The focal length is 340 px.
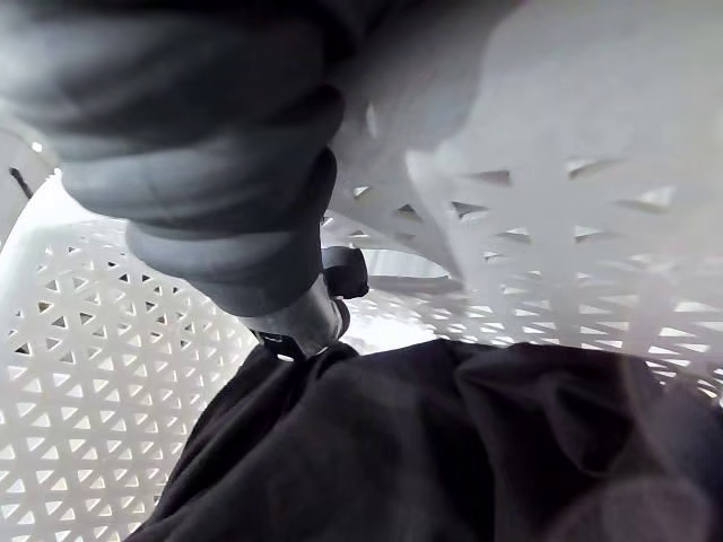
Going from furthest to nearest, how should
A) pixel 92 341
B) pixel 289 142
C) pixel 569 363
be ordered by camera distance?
pixel 92 341 > pixel 569 363 > pixel 289 142

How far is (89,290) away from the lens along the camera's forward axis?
0.159 meters

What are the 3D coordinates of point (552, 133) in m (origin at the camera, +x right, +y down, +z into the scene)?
(0.030, -0.023, 0.051)

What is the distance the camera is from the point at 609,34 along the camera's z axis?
3.9 cm

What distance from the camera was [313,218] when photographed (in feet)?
0.213

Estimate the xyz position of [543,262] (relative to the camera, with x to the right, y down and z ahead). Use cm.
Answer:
(4.6, -0.5, 8.1)

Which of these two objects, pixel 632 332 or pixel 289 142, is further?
pixel 632 332

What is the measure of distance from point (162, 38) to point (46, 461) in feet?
0.640

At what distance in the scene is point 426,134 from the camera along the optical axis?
0.059 meters

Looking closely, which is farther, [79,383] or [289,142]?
[79,383]

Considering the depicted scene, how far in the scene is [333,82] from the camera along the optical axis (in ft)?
0.182

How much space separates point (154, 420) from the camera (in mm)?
183

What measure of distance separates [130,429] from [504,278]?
0.630 feet

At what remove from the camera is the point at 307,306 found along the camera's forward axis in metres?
0.085

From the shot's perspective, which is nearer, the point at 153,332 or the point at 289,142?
the point at 289,142

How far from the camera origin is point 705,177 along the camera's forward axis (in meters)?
0.050

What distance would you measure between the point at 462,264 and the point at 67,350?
17.7 centimetres

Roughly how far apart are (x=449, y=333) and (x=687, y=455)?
85mm

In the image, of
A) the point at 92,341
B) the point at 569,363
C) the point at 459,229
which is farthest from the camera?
the point at 92,341

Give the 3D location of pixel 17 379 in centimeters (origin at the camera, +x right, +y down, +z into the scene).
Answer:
(-14.4, 4.2, 14.5)

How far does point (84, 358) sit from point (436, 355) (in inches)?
6.44

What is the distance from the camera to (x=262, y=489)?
0.316 feet
